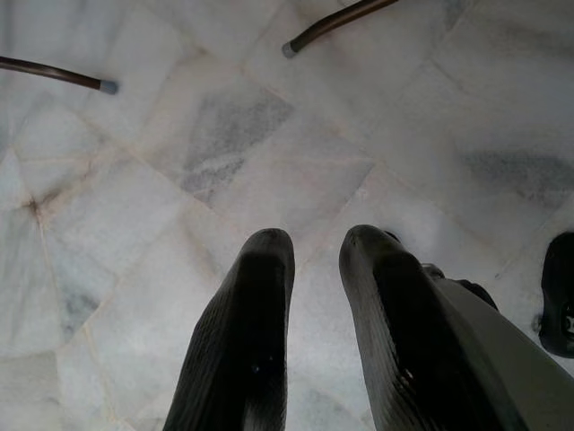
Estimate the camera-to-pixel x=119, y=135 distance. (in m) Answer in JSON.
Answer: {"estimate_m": 0.756}
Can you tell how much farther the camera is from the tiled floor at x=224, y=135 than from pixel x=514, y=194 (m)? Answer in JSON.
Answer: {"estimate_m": 0.102}
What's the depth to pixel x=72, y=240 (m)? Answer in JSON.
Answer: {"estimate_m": 0.776}
